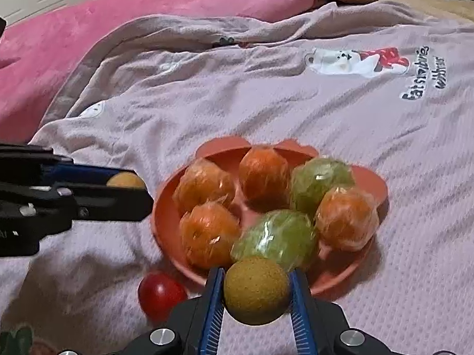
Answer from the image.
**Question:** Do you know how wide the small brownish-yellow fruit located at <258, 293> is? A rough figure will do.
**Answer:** 0.02 metres

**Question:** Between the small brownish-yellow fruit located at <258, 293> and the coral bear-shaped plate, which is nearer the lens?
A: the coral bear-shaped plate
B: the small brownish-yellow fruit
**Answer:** B

